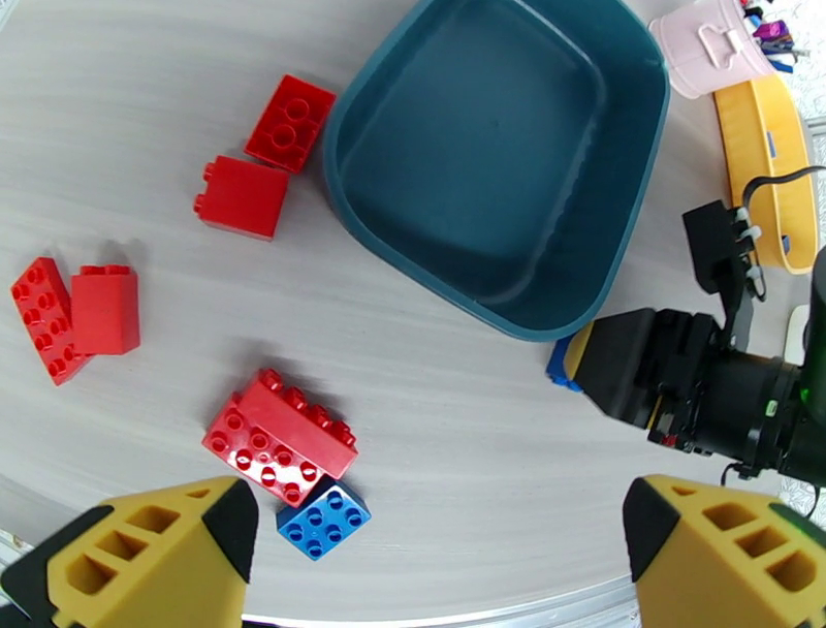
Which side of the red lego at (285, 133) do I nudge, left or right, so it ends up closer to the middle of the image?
left

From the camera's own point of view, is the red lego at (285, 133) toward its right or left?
left

